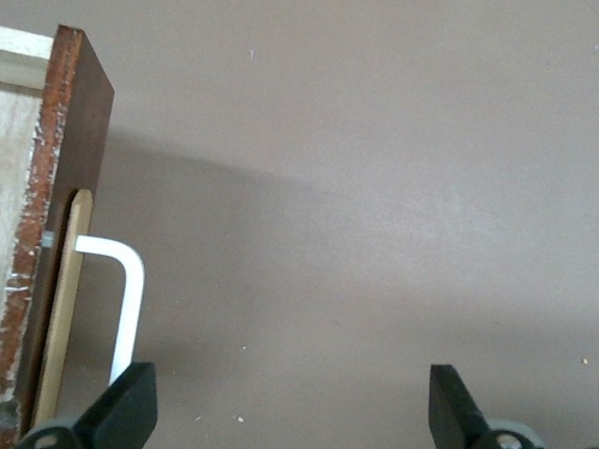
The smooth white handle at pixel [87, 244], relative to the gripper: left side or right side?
left
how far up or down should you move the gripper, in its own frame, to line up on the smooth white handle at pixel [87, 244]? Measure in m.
0.048 up
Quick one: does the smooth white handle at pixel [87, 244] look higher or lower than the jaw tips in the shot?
higher
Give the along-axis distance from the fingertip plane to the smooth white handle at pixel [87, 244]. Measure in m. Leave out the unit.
0.020
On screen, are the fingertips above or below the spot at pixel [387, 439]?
above
